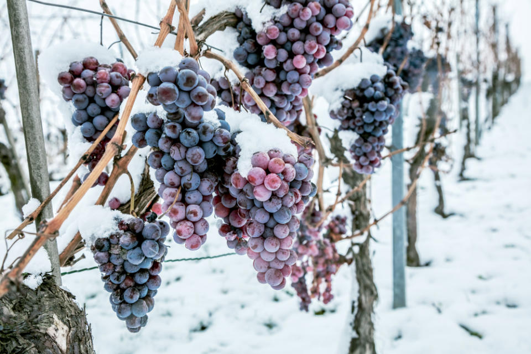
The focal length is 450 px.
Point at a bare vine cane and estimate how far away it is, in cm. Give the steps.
Position in the image: (63, 181)
Edge pixels: (10, 238), (116, 114)
Apparent size = √((116 − 10)² + (238 − 114)²) = 163 px
Physical size ≈ 13.5 cm
Depth = focal length × physical size / apparent size = 450 × 13.5 / 163 = 37.3 cm
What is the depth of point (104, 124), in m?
0.464
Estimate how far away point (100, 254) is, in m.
0.406
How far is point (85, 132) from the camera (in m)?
0.462
